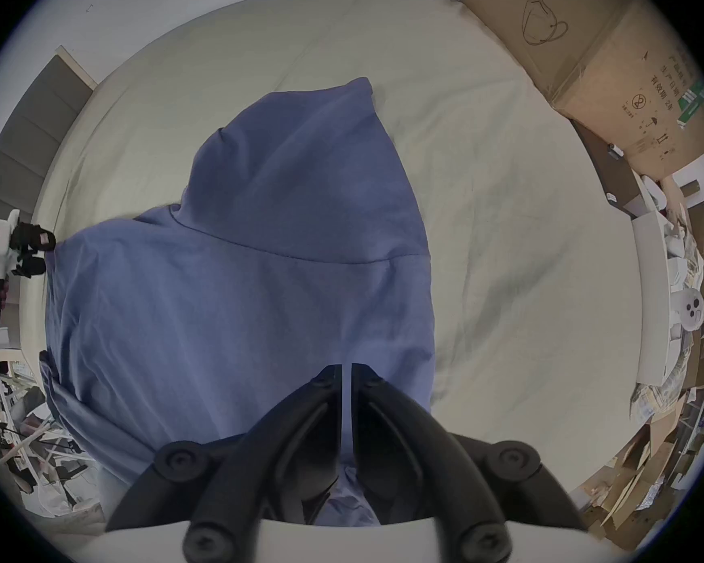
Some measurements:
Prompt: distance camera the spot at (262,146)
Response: 0.168 meters

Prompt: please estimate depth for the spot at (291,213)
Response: 0.163 meters

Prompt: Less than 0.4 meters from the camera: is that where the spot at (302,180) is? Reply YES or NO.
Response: YES

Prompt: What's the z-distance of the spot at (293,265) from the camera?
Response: 0.161 meters

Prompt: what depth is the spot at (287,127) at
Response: 0.170 meters

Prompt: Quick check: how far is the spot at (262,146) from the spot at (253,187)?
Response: 0.042 meters

